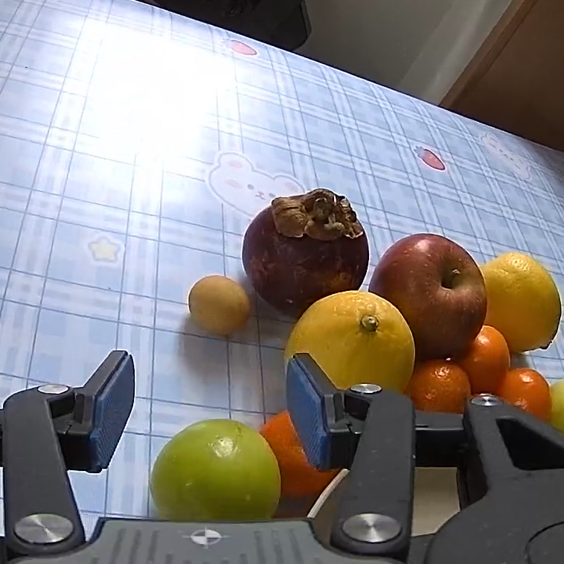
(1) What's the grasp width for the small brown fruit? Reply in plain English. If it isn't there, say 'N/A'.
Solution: About 0.030 metres across.
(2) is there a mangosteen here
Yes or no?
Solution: Yes
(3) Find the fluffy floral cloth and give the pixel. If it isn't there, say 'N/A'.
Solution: N/A
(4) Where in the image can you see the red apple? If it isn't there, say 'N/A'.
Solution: (431, 295)
